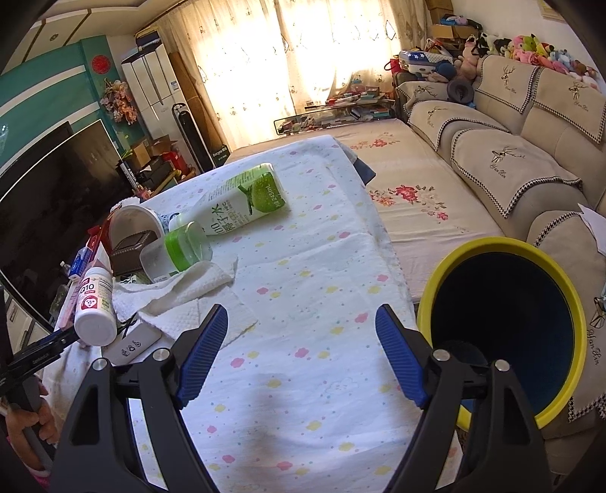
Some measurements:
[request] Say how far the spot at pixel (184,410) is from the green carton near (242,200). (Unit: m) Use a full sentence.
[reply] The actual distance between the spot at pixel (184,410) and the green carton near (242,200) is close to 0.215 m.
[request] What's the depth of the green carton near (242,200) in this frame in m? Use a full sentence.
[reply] The distance between the lens and the green carton near (242,200) is 0.248 m.
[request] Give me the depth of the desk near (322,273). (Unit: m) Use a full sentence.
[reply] The distance from the camera to the desk near (322,273) is 0.200 m.
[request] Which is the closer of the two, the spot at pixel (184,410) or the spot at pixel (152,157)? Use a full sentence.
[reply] Comparing the spot at pixel (184,410) and the spot at pixel (152,157), the smaller distance from the camera belongs to the spot at pixel (184,410).
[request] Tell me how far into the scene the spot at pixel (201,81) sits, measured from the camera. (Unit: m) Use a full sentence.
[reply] The camera sees the spot at pixel (201,81) at a depth of 2.038 m.
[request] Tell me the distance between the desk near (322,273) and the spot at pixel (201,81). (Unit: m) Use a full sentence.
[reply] The desk near (322,273) and the spot at pixel (201,81) sit about 2.953 m from each other.
